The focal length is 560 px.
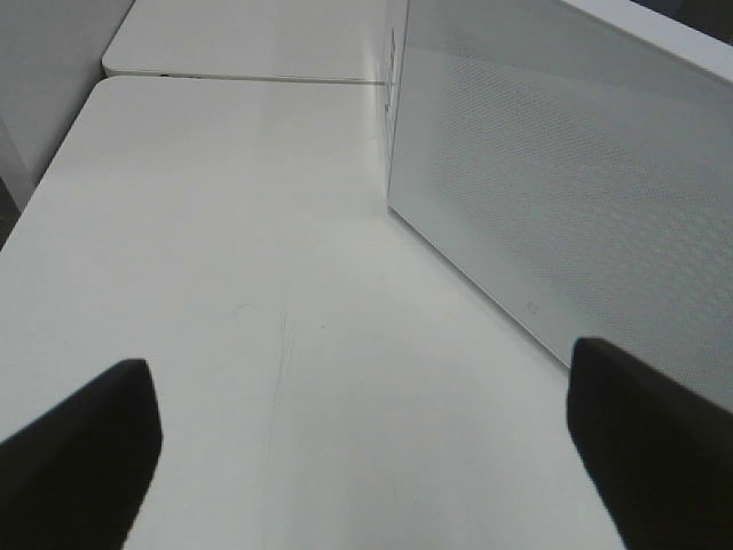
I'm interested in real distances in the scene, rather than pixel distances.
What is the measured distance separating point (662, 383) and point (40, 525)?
0.321 ft

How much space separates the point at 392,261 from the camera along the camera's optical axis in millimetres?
504

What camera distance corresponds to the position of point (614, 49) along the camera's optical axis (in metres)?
0.295

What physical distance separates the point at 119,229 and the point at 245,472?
263 mm

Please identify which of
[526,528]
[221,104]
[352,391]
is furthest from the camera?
[221,104]

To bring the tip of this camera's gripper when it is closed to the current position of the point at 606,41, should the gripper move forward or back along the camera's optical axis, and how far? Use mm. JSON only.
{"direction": "forward", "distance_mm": 175}

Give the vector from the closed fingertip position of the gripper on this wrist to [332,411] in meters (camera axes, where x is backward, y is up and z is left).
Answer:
(-0.283, -0.084, 0.022)

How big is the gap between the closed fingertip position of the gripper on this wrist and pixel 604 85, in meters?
0.258

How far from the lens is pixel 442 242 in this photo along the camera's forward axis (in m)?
0.498

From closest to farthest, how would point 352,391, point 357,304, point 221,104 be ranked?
point 352,391, point 357,304, point 221,104

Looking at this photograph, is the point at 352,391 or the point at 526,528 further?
the point at 352,391

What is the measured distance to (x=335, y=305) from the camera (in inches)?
18.45

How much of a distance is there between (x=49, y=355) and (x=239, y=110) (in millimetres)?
344

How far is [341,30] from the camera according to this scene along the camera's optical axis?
0.799 m

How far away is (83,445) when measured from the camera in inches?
3.60

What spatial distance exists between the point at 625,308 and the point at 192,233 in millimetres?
363

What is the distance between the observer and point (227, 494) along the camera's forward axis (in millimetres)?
362

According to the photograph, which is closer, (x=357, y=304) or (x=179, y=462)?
(x=179, y=462)

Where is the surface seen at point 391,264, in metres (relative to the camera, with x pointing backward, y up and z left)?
(-0.503, -0.013, -0.024)

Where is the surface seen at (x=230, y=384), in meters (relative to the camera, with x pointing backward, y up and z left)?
(-0.415, -0.099, 0.098)

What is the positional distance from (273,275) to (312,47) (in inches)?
15.87

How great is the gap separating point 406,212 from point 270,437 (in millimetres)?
236

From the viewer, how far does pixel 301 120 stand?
2.125ft

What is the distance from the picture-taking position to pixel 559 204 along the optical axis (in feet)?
1.210

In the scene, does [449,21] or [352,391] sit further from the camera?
[352,391]

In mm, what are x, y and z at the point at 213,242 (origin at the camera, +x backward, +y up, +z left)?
(-512, 7, 136)

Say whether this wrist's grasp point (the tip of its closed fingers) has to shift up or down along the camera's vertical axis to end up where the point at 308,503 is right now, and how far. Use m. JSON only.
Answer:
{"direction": "down", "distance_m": 0.129}
